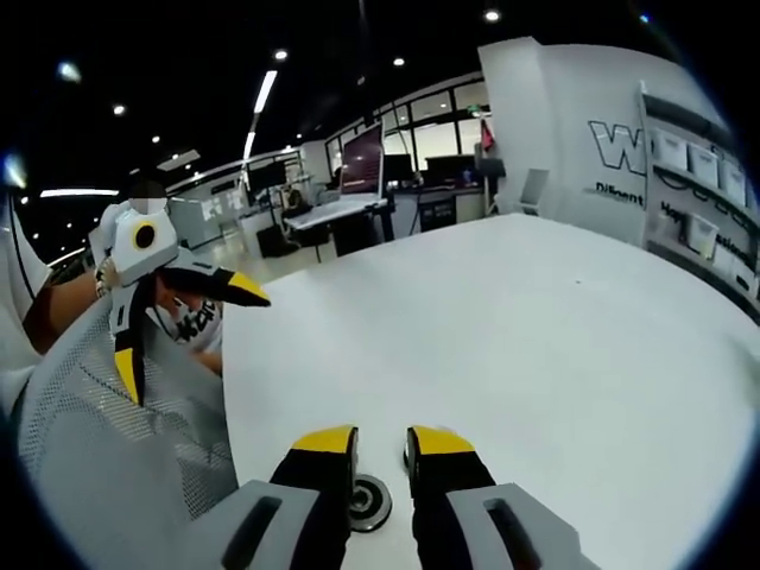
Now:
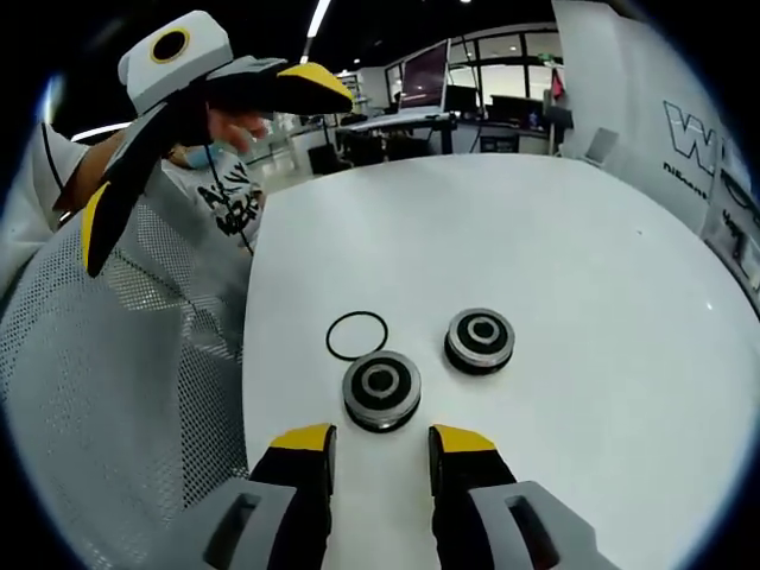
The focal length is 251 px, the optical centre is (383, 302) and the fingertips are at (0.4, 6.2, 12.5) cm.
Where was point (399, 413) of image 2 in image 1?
[378, 519]
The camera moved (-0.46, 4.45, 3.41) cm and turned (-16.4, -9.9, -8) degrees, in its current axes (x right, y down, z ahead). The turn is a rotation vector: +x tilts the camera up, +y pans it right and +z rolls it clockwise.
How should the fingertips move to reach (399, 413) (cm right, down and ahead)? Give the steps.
In image 1: (378, 519)
Lens distortion: too large to triangulate
Depth ≈ 11.5 cm
Right of the camera ≈ 0.8 cm
Down from the camera ≈ 5.5 cm
Offset = (right, down, depth) − fingertips = (0.8, 5.5, 11.5) − (0.4, 6.2, 12.5) = (0.4, -0.7, -1.0) cm
Between the fingers? yes
